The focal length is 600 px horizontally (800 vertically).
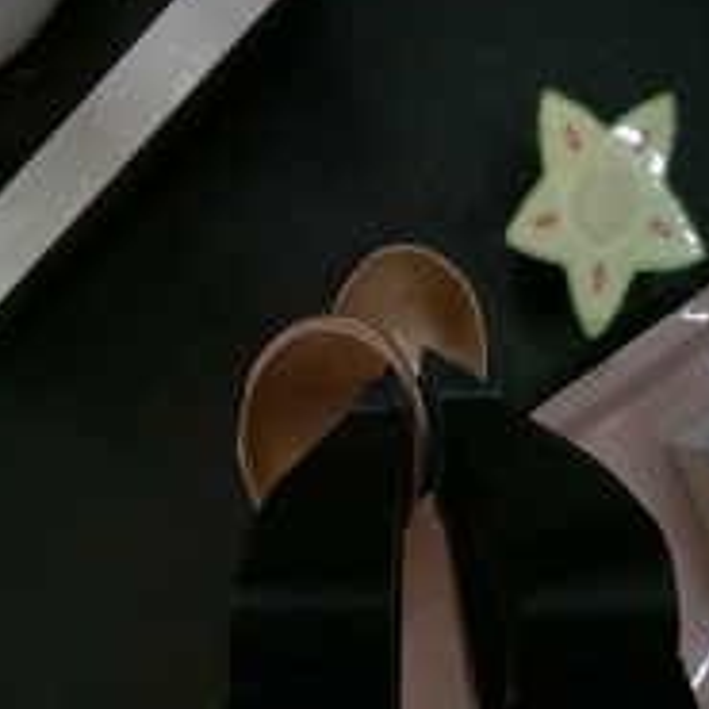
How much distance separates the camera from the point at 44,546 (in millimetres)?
211

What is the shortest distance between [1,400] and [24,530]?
1.38 inches

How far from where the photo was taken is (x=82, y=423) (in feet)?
0.691

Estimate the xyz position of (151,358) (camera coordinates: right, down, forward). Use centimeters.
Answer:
(-6.8, 0.1, 20.7)

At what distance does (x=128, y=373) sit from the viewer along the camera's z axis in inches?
8.18

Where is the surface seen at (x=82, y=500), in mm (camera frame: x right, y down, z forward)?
(-92, 37, 209)

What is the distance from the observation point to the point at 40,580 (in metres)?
0.211

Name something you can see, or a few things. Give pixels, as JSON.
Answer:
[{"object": "smooth tan egg shell", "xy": [362, 381]}]

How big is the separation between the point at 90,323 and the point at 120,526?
0.053 metres

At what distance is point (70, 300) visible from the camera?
213 mm

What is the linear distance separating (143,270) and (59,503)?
66 millimetres

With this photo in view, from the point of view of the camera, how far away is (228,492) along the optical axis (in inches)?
7.86

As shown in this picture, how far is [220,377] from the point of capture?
20.2 centimetres

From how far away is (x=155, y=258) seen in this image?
0.208 metres
